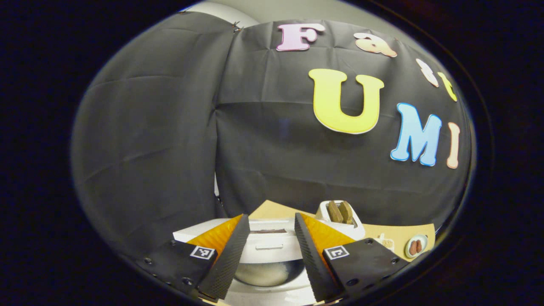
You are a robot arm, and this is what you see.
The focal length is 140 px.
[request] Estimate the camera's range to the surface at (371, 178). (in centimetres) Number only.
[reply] 54.1
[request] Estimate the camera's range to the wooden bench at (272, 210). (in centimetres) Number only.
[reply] 69.8
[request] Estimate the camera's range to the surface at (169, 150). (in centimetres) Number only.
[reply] 54.7
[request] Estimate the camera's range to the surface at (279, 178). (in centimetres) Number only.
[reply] 73.5
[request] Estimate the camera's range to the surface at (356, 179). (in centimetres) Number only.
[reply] 57.6
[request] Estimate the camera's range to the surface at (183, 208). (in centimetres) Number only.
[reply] 62.5
